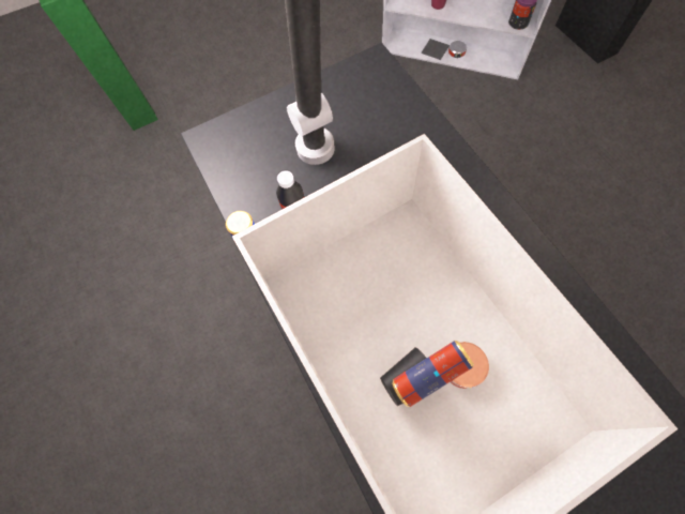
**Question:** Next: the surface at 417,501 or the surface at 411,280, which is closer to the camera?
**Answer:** surface at 417,501

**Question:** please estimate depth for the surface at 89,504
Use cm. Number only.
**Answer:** 144.0

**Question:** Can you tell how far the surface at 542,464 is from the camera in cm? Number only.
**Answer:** 78.0

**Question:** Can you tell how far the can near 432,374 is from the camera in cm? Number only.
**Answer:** 71.4

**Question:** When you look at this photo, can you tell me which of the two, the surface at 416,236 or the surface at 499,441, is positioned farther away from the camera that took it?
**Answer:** surface at 416,236

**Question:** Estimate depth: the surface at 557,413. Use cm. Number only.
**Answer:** 81.2

